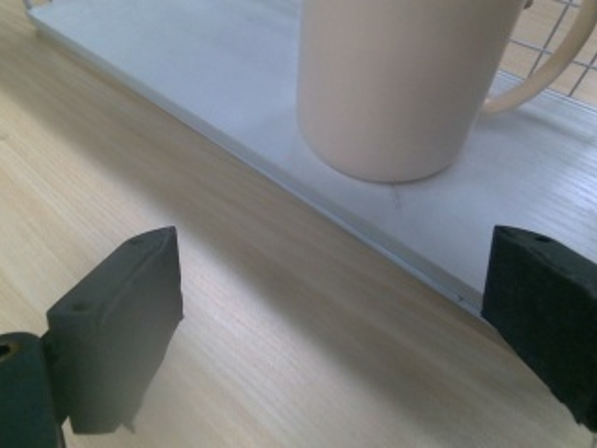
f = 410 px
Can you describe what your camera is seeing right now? A light-coloured mug stands on a flat, whitish-grey board or shelf, with part of a wire grid behind it. In front is a surface with pale wood grain, and the two dark jaws of my gripper show at the left and right edges.
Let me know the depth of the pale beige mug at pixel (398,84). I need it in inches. 5.7
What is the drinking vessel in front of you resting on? It is resting on a flat, whitish-grey board or shelf.
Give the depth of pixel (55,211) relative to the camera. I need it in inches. 7.7
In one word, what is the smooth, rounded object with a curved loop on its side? Mug
